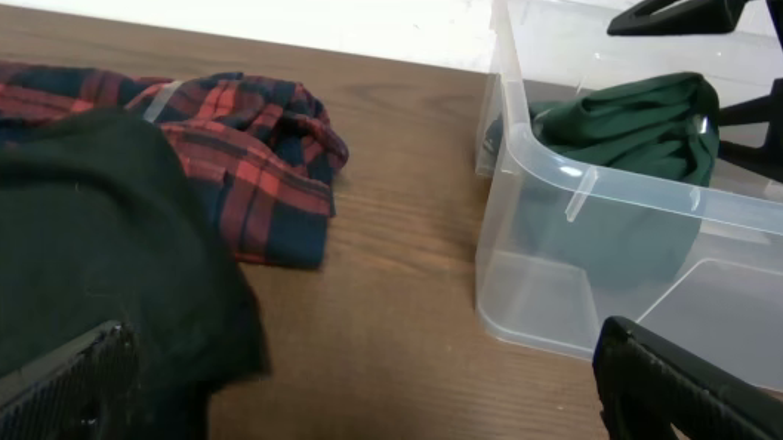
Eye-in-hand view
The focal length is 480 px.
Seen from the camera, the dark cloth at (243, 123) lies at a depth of 13.2 inches.
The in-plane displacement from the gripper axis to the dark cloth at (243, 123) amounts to 3.1 inches left and 1.7 inches down.
